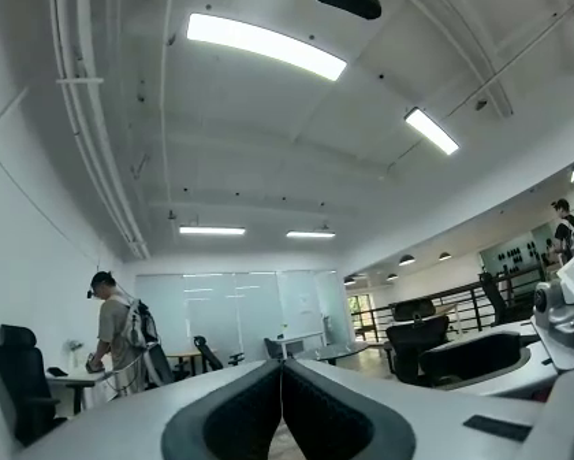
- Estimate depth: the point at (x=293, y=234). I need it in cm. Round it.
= 438
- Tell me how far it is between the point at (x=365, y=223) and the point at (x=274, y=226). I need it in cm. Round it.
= 245
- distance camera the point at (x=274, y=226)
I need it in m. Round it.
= 5.64
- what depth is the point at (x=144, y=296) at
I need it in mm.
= 3523
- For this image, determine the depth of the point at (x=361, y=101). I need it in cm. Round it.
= 271
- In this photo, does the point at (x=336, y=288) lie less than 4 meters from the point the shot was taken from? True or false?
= False
